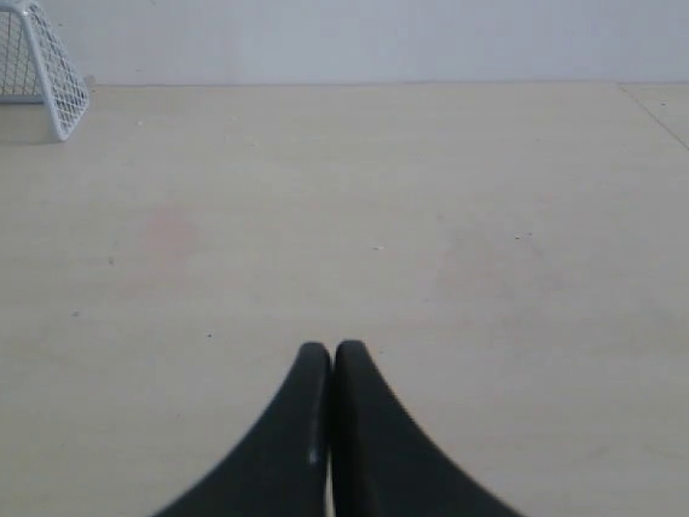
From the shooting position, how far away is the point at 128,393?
329 millimetres

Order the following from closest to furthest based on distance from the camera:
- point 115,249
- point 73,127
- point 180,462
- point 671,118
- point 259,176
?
point 180,462, point 115,249, point 259,176, point 73,127, point 671,118

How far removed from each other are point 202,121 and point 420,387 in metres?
0.371

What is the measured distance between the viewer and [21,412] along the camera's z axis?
12.51 inches

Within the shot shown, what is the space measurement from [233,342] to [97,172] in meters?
0.240

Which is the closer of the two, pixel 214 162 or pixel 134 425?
pixel 134 425

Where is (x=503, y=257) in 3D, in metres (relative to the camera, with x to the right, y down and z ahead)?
(0.113, -0.001, 0.428)

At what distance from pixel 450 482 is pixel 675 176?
1.746 feet

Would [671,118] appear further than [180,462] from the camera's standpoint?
Yes

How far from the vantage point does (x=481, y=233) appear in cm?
44.9

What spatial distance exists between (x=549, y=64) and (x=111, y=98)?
18.85 inches

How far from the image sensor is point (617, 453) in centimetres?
30.7

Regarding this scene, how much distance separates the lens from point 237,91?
643 mm

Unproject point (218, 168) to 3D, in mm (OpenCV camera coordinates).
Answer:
(-110, -79, 515)

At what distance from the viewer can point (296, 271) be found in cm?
41.1

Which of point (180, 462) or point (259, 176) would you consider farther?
point (259, 176)

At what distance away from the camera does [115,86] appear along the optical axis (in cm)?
64.5

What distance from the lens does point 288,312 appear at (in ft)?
1.245

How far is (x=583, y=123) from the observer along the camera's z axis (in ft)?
1.961

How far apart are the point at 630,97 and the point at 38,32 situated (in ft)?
1.936

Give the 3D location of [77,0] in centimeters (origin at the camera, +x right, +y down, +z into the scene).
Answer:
(-26.7, -25.9, 58.7)

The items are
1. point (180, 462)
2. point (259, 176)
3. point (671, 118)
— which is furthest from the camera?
point (671, 118)

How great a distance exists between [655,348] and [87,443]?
12.63 inches
